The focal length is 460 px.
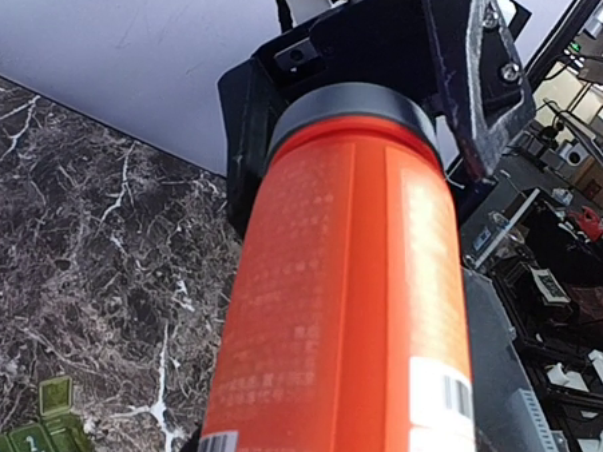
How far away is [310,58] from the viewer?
170 mm

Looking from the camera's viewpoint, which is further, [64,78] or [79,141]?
[64,78]

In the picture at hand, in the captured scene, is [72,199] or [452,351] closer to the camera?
[452,351]

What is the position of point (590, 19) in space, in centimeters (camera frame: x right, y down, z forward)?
(49.5, -35.0, 62.2)

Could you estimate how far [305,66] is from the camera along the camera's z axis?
173 mm

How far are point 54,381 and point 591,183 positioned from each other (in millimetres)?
4972

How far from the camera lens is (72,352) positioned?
36.7 centimetres

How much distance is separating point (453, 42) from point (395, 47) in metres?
0.041

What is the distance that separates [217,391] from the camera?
0.247 ft

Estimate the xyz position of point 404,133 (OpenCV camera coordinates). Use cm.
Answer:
(2.5, -2.3, 10.8)

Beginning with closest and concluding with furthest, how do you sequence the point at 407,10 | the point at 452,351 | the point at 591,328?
the point at 452,351, the point at 407,10, the point at 591,328

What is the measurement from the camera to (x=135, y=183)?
0.591 meters

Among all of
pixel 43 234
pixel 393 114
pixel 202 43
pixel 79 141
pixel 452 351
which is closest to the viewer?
pixel 452 351

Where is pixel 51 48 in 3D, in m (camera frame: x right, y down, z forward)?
(-0.412, -0.281, 0.635)

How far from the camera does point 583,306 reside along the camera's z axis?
2.902 m

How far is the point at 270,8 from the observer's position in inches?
24.73

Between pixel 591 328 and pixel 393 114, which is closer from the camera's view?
pixel 393 114

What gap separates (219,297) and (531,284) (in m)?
2.895

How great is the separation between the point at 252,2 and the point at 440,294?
64.8 centimetres

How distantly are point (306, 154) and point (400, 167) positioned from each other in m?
0.022

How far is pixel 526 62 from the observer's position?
690 millimetres

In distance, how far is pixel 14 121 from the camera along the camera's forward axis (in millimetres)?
536

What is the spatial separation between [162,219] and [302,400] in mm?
534
